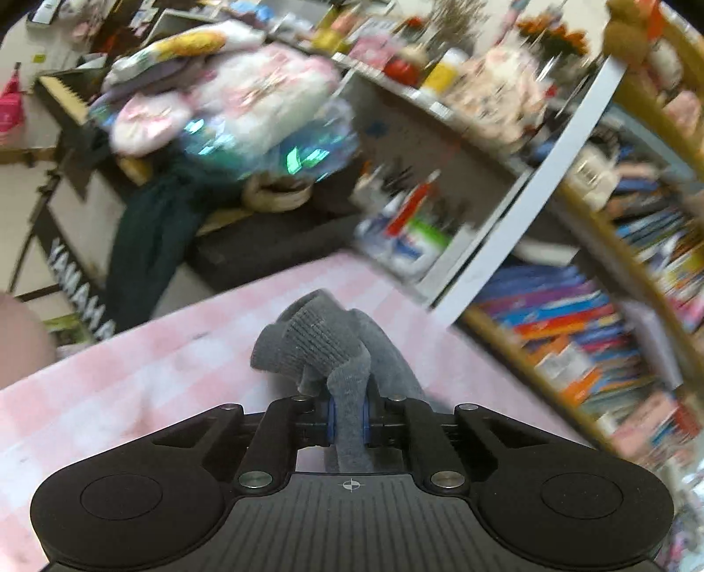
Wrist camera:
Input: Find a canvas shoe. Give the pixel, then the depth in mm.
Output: I'd need a view that shows the canvas shoe, and this one doesn't.
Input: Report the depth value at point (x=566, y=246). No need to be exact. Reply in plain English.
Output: Point (x=566, y=246) sits about 492 mm away.
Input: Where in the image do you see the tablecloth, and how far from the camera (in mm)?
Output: (x=132, y=374), 153 mm
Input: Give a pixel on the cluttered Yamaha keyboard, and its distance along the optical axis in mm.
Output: (x=79, y=299), 594 mm
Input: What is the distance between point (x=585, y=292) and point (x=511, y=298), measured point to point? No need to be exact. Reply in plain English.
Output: Looks like 165 mm.
